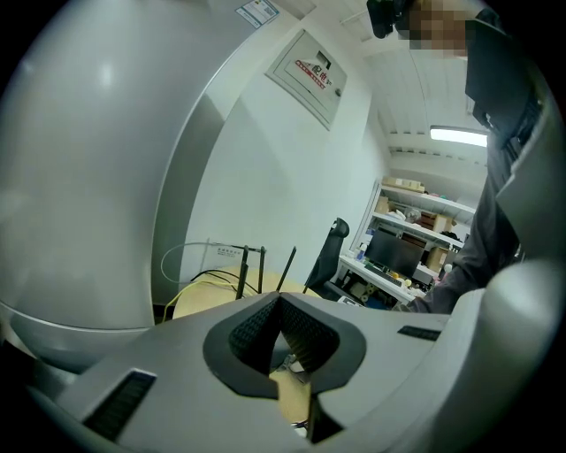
camera-nearest of point (379, 172) and point (204, 268): Point (204, 268)
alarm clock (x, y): Alarm clock not found
point (239, 109) depth (from camera): 16.4 in
